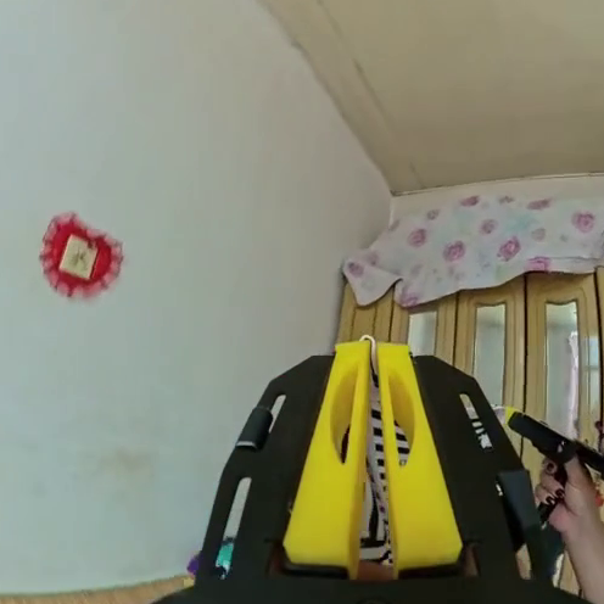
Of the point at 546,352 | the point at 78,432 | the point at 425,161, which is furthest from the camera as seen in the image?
the point at 425,161

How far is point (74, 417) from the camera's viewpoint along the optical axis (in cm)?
77.8

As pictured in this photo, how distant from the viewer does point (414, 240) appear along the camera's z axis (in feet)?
6.015

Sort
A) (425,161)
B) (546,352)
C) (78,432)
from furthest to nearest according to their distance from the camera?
(425,161)
(546,352)
(78,432)

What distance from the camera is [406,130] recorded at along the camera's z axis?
1.931m

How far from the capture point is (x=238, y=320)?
1303mm

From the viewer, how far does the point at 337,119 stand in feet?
6.095

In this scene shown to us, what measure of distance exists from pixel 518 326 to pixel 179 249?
1.439 metres

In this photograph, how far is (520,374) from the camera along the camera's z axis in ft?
4.187

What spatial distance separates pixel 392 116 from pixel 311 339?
1.386 meters

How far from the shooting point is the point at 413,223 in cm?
189.0

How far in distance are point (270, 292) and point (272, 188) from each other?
44.7 centimetres

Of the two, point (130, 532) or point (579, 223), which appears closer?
point (130, 532)

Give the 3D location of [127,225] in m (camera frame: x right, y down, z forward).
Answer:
(-0.510, -0.228, 0.942)

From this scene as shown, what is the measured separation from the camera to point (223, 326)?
4.068 ft

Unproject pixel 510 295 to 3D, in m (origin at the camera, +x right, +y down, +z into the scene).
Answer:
(0.993, -0.060, 1.445)

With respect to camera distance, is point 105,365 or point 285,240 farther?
point 285,240

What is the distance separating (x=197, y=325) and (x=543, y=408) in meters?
1.416

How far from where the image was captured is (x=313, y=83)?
5.445 feet

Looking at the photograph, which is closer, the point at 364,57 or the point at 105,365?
the point at 105,365

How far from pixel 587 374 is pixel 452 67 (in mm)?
1658

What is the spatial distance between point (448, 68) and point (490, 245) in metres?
0.980

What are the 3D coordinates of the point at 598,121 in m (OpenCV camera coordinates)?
(1.635, -1.172, 1.374)
